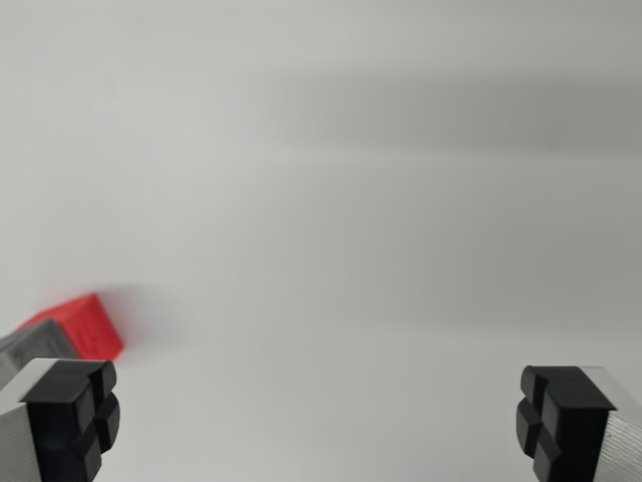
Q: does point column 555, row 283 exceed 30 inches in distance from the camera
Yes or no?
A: No.
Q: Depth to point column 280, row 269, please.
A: 15.7 inches.
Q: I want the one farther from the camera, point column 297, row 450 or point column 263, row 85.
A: Point column 297, row 450.
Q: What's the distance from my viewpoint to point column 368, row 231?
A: 15.3 inches.
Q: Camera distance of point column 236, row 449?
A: 17.5 inches.
